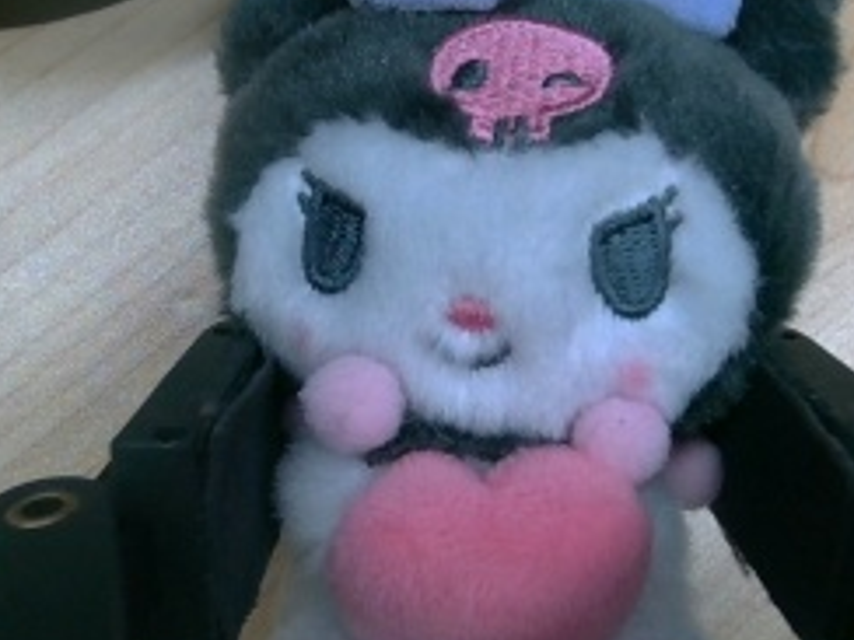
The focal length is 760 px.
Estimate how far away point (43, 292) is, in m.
0.121
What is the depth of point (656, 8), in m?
0.073
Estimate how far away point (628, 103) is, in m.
0.067
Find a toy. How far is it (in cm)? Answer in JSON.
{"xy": [512, 201], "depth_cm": 6.7}
